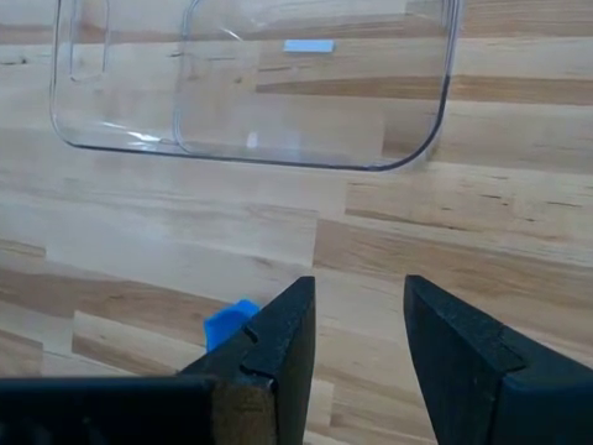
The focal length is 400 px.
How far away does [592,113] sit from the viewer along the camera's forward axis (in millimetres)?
241

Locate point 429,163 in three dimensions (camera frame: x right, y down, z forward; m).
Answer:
(0.096, -0.042, 0.282)

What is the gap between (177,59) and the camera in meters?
0.370

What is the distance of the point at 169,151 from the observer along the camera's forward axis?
14.71 inches

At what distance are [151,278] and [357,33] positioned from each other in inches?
10.97

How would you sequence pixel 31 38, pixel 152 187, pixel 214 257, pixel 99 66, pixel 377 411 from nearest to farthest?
1. pixel 377 411
2. pixel 214 257
3. pixel 152 187
4. pixel 99 66
5. pixel 31 38

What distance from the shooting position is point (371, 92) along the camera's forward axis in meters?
0.299

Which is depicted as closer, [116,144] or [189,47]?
[189,47]

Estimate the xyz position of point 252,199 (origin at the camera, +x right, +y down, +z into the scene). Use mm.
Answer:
(-36, -19, 340)

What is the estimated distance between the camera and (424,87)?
0.929ft

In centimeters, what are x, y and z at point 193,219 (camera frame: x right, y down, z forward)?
(-9.0, -0.3, 36.4)

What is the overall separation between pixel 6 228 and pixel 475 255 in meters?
0.482

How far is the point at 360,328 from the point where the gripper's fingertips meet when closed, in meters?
0.207

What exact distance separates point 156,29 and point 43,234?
24.2cm

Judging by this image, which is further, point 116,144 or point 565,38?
point 116,144

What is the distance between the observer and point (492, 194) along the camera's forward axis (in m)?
0.266

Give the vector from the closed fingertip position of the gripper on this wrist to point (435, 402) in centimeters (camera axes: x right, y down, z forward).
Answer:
(1.0, 1.9, -2.6)

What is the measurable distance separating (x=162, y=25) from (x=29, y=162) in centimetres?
21.2

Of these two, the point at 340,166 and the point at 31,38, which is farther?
the point at 31,38

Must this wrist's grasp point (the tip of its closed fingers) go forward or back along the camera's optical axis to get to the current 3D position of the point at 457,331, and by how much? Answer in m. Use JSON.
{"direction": "back", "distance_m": 0.038}

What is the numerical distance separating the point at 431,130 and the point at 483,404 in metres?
0.249

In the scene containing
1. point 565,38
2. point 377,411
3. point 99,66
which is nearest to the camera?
point 565,38

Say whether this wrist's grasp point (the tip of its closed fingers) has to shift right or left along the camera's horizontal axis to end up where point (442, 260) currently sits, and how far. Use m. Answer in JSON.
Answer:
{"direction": "right", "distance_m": 0.086}

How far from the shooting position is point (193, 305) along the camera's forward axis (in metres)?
0.364

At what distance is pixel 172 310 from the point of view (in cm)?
37.4

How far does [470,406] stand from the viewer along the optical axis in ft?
0.217

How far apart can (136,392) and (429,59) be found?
0.984ft
